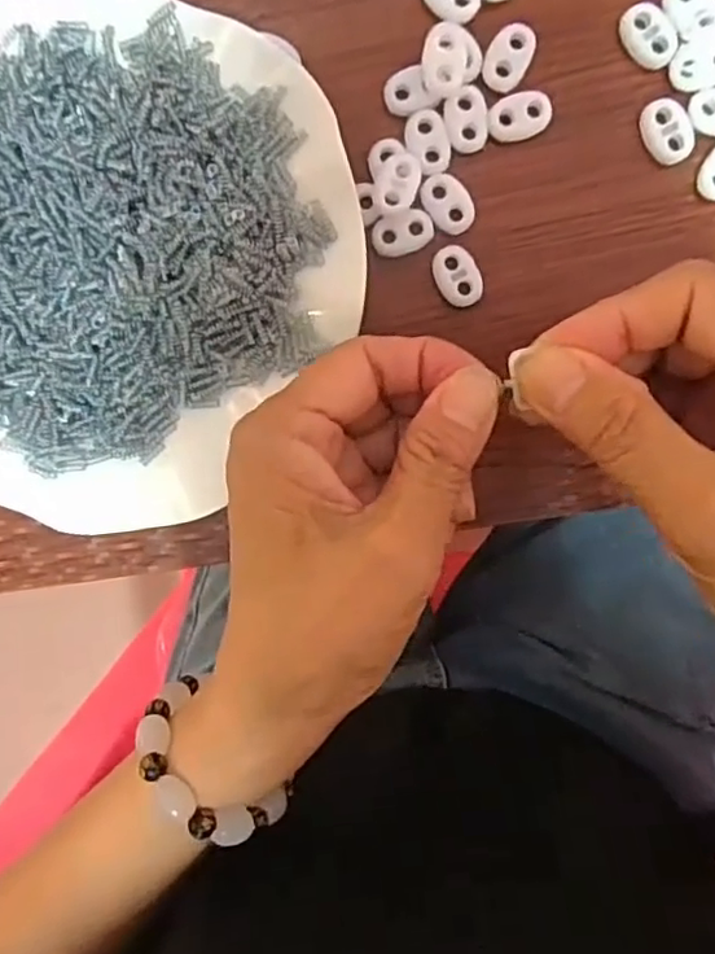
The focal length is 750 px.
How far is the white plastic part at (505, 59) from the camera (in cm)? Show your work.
Opposite edges: (524, 23), (493, 91)
Real size ≈ 2.6 cm
Size in the image = √((524 − 493)² + (91 − 23)²) = 75 px
Distance = focal length × real size / size in the image = 750 × 2.6 / 75 = 26.0 cm
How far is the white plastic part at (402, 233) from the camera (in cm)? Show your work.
Opposite edges: (370, 232), (435, 232)
Real size ≈ 2.4 cm
Size in the image = 435 − 370 = 65 px
Distance = focal length × real size / size in the image = 750 × 2.4 / 65 = 27.7 cm
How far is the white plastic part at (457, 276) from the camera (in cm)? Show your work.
Opposite edges: (456, 244), (457, 308)
Real size ≈ 2.4 cm
Size in the image = √((457 − 456)² + (308 − 244)²) = 64 px
Distance = focal length × real size / size in the image = 750 × 2.4 / 64 = 28.1 cm
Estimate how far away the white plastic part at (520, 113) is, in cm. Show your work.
Opposite edges: (487, 115), (552, 115)
Real size ≈ 2.3 cm
Size in the image = 552 − 487 = 65 px
Distance = focal length × real size / size in the image = 750 × 2.3 / 65 = 26.5 cm
